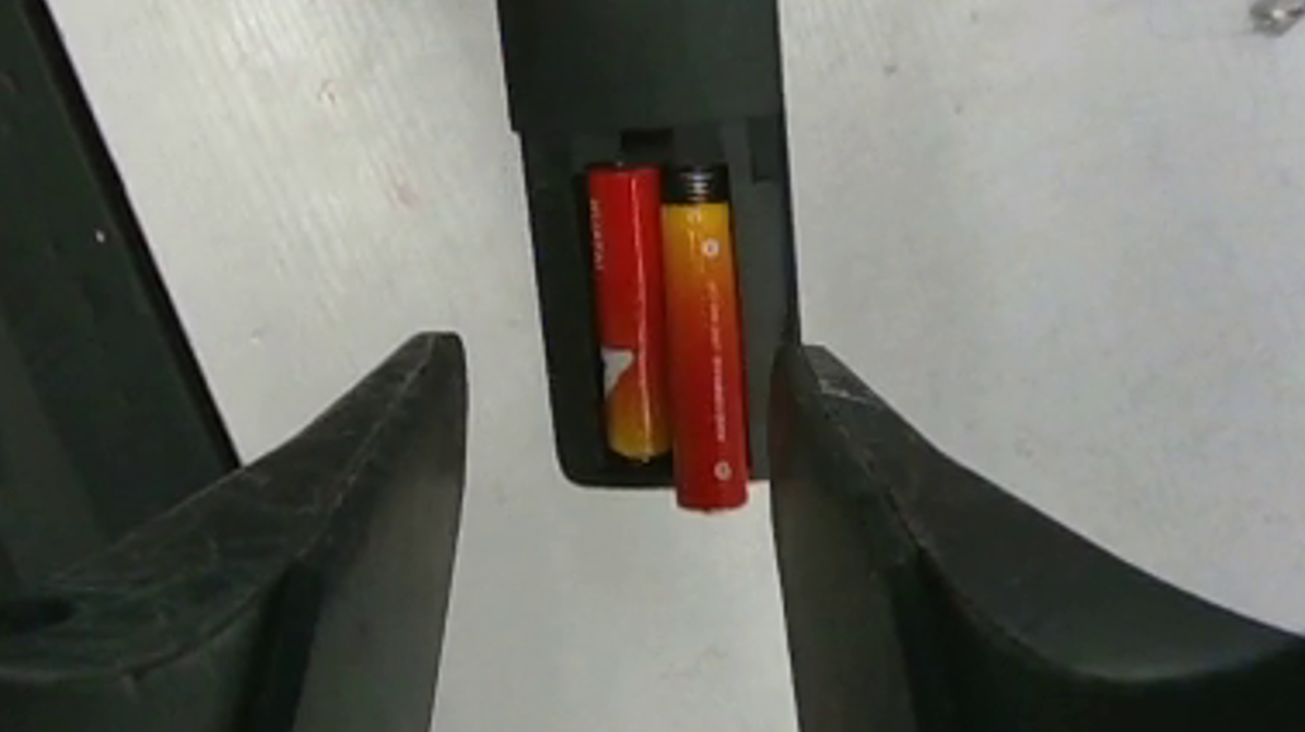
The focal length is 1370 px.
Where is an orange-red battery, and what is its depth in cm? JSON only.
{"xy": [619, 195], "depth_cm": 18.7}
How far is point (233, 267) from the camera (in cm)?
35.2
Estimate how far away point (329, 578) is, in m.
0.08
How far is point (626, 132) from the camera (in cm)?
18.5
